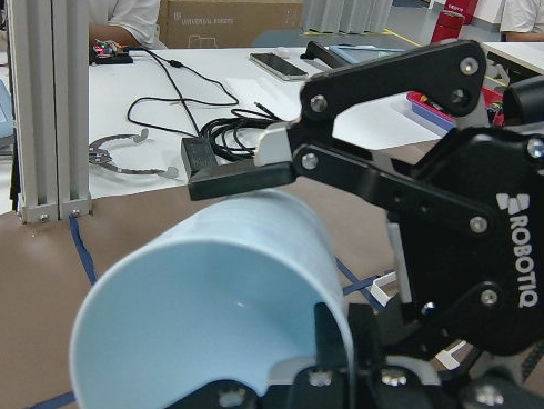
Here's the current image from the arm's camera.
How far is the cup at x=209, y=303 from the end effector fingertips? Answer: 64 mm
